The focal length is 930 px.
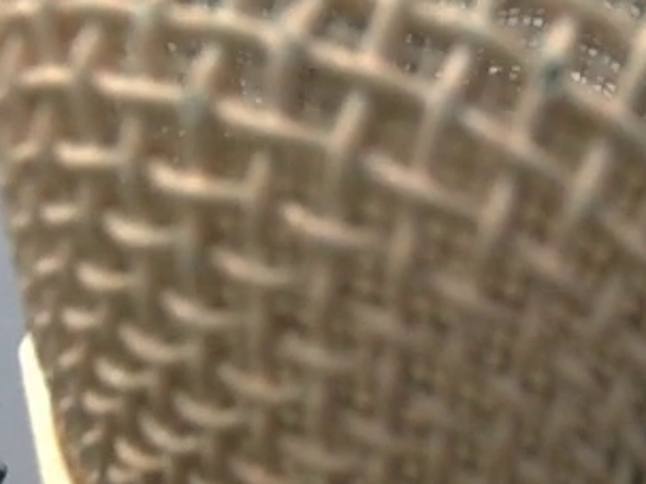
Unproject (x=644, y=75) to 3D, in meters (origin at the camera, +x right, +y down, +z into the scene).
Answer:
(0.016, -0.008, 0.044)

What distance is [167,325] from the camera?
53 mm

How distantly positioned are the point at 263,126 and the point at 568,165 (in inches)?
0.61

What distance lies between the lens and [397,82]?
4.6cm

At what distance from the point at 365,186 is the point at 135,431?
21 millimetres

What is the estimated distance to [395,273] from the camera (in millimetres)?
47

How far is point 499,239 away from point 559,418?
11 millimetres

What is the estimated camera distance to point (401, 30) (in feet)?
0.152

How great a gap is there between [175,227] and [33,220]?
0.033ft

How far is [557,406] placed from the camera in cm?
4.8

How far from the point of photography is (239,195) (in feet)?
0.160

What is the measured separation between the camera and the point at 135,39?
0.050m

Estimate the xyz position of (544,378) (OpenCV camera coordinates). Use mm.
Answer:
(12, 7, 47)

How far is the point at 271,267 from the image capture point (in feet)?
0.161

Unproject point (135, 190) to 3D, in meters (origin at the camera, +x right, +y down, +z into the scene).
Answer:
(-0.010, -0.003, 0.051)

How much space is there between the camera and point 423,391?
49 mm
